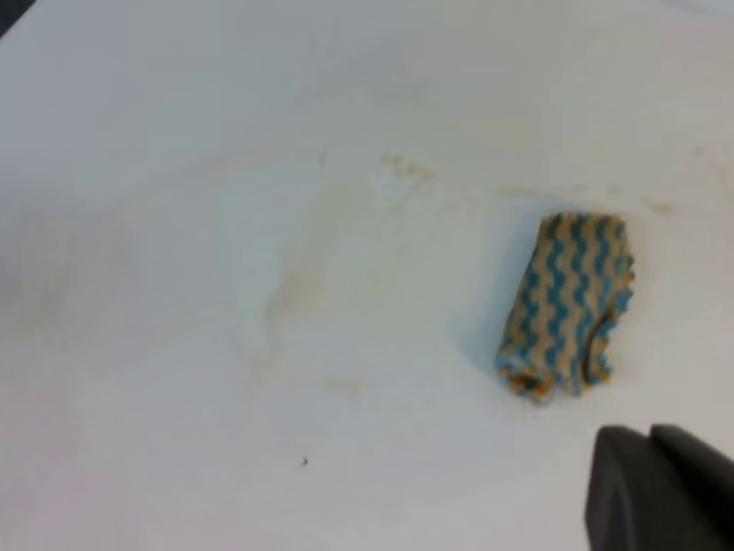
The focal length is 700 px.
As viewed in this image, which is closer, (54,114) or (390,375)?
(390,375)

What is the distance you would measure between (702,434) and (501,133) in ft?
0.755

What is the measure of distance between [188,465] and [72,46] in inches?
14.09

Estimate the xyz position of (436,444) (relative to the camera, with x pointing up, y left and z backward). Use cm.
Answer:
(-8.8, -4.9, -41.5)

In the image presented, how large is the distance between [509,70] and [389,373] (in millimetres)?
238

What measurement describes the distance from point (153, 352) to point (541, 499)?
26.0 centimetres

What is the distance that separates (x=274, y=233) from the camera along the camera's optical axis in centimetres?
48.1

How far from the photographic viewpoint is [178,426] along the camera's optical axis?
0.442 meters

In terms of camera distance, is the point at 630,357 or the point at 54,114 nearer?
the point at 630,357

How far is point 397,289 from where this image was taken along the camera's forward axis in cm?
45.3

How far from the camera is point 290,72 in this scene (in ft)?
1.732

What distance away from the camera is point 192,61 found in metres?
0.546

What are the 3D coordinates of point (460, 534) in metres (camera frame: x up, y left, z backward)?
(-0.134, -0.060, -0.395)

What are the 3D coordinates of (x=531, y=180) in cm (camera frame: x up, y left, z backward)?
(7.7, -11.9, -47.0)

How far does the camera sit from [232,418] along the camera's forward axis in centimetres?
43.8

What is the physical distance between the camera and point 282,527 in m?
0.411

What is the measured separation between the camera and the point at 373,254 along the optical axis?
464mm

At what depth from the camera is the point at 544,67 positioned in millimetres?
501

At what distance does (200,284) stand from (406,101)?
19.7 cm

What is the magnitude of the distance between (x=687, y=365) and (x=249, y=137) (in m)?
0.330
